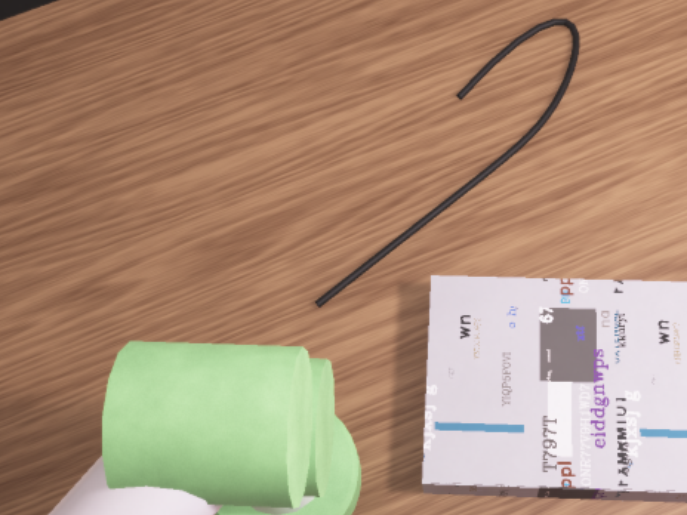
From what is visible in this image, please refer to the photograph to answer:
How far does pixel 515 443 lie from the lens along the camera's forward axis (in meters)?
0.820

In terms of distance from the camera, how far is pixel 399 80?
3.272 ft

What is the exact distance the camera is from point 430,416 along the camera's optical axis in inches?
32.86

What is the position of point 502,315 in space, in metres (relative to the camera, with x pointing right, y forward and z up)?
(0.122, 0.862, -0.045)

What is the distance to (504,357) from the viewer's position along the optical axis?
84.8 cm

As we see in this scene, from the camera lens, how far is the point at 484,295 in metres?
0.870

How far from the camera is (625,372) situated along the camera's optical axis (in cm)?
83.3

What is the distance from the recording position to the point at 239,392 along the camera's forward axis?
1.906 feet

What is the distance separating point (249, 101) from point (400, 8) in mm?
163

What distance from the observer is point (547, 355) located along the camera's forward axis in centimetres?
84.5

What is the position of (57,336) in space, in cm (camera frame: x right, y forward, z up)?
(-23.1, 92.9, -6.4)

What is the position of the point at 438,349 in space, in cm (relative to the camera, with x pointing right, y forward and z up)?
(7.3, 85.6, -7.0)

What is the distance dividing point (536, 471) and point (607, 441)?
0.057 m

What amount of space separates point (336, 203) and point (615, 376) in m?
0.276

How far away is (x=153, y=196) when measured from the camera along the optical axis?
3.194ft
